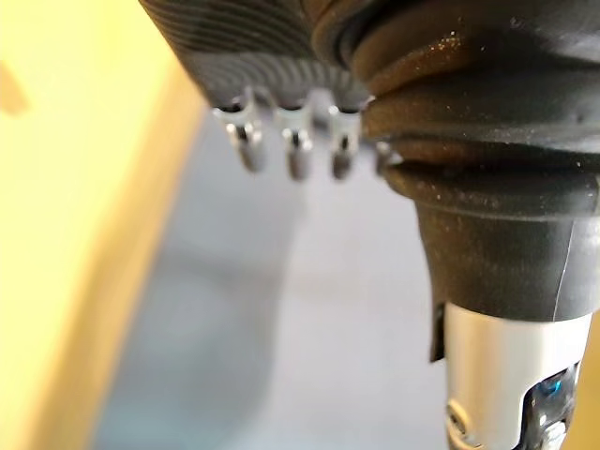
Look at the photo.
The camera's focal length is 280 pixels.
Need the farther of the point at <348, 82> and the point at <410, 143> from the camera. point at <348, 82>
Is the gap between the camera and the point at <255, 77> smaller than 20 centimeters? Yep
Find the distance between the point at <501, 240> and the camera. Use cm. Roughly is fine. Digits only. 5
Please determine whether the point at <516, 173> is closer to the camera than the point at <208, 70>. Yep
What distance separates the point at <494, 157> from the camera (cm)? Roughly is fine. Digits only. 5
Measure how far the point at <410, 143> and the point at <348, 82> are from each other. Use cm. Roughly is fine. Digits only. 6
